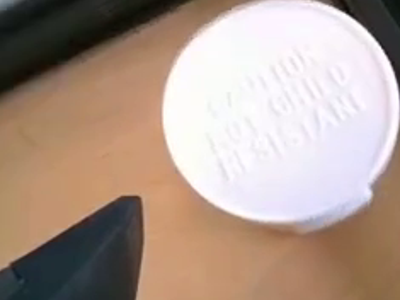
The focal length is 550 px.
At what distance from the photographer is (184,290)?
0.166 metres

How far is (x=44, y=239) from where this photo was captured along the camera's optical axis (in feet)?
0.590

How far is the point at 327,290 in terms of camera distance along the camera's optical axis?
15.7cm

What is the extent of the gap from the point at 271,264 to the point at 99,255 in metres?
0.092

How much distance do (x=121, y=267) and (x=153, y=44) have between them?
112mm

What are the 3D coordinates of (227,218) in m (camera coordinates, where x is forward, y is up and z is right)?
(0.168, -0.021, 0.008)

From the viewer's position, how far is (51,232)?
0.589 ft

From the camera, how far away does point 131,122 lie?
0.183 m

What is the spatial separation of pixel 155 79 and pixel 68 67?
32mm

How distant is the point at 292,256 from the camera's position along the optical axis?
16.1 cm

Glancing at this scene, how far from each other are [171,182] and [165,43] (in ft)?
0.159

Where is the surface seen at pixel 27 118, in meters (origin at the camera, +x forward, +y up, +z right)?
(0.192, 0.011, -0.059)

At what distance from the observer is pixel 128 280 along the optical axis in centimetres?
9.4

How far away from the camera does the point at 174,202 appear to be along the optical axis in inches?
6.81

